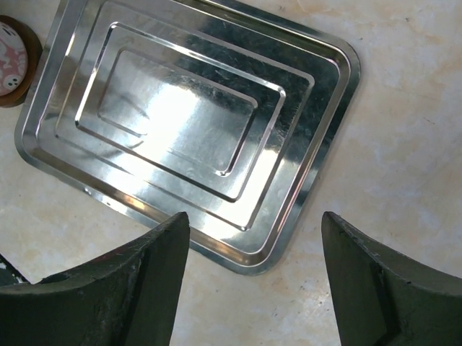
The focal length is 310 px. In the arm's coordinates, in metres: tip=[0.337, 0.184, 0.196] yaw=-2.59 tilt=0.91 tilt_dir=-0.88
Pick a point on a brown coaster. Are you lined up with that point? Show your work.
Brown coaster: pixel (4, 97)
Where the gripper would land if it went straight down: (286, 200)
Offset right in the picture ≈ -0.342 m
Offset up in the picture ≈ 0.119 m
Picture right, in the arm's axes = (cos(yaw), sin(yaw)) = (cos(-2.59), sin(-2.59)) = (-0.852, -0.524)
Picture up, in the arm's axes = (-sin(yaw), cos(yaw)) = (0.524, -0.852)
Move = offset right · picture right + offset up · picture up = -0.342 · (-0.852, -0.524) + 0.119 · (0.524, -0.852) = (0.354, 0.078) m
New position = tip + move = (0.337, 0.184) + (0.354, 0.078) = (0.691, 0.262) m
Length of the move = √(0.354² + 0.078²) = 0.362 m
Lined up (within 0.02 m)? 0.362 ≥ 0.02, so no
